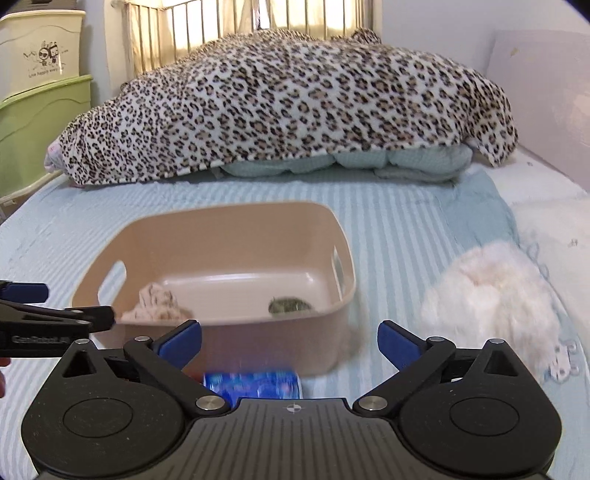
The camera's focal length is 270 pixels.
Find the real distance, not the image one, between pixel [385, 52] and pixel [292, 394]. Around 73.1 centimetres.
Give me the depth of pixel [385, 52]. Around 51.3 centimetres.
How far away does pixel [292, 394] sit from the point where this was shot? Around 23.3 centimetres.
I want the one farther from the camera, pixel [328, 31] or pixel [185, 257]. Pixel [328, 31].
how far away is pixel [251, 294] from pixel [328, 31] Around 187.3 centimetres.
